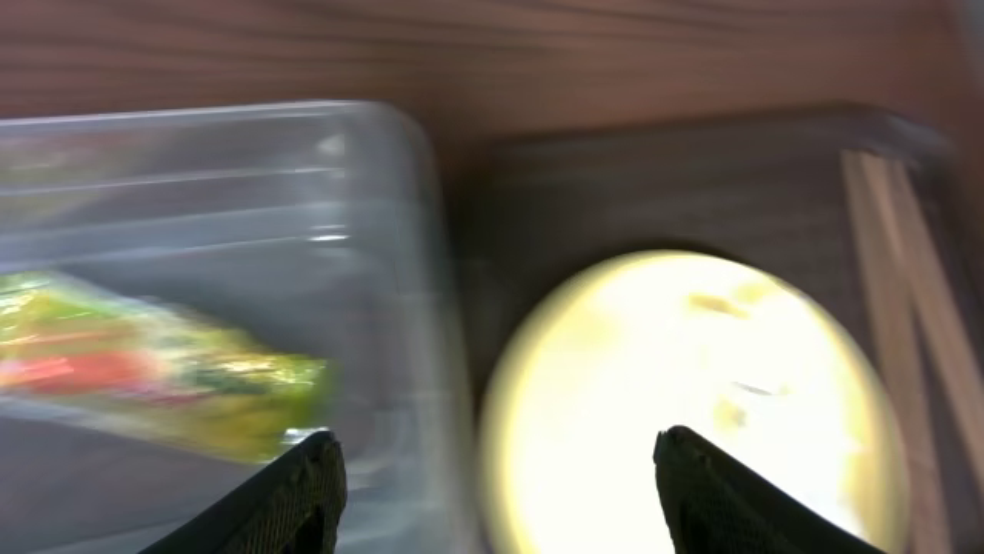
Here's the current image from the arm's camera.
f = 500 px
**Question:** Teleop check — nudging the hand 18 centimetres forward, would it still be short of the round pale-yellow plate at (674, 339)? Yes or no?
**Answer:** no

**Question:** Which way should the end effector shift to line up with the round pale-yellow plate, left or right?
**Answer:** right

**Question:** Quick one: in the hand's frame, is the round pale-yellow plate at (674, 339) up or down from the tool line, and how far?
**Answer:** down 6.2 centimetres

